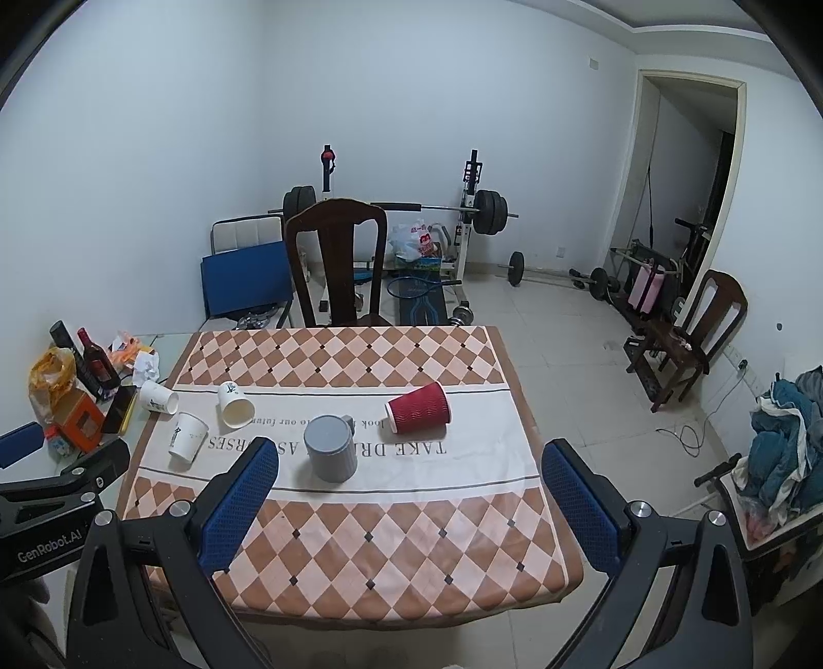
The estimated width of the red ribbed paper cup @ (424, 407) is 7.5cm.
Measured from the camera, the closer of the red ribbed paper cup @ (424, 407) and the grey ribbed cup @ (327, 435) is the grey ribbed cup.
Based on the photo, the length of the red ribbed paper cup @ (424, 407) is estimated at 11.3cm.
